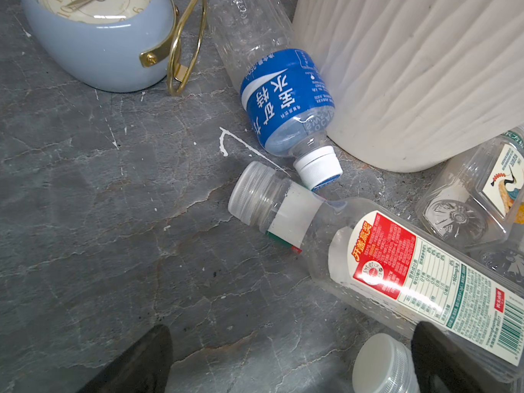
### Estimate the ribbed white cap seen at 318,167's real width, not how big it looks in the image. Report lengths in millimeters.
around 29 mm

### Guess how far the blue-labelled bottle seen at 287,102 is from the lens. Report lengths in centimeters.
around 17.0 cm

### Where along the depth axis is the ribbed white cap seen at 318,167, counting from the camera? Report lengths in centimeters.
around 18.0 cm

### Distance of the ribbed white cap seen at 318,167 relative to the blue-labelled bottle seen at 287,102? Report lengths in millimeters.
around 46 mm

